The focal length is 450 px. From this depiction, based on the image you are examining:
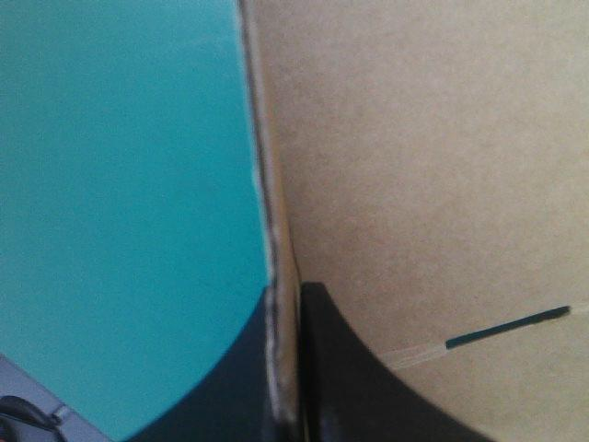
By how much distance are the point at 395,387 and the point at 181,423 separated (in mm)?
32

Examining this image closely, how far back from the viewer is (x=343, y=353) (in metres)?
0.08

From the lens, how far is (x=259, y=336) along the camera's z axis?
0.292 feet

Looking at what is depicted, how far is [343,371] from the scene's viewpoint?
7.6 centimetres

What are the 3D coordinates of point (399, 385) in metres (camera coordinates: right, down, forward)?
(0.017, 0.030, 0.072)

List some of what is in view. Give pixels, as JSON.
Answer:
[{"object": "cover", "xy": [121, 184]}]

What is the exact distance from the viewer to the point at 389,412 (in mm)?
64

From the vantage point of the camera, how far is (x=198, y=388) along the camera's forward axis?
0.07 meters

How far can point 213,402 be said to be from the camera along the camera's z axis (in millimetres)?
68

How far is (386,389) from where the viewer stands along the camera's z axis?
71 mm

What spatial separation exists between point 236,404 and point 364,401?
0.061ft

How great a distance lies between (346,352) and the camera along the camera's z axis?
0.08 metres

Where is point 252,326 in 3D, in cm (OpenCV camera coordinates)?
(-0.8, 2.6, 9.3)
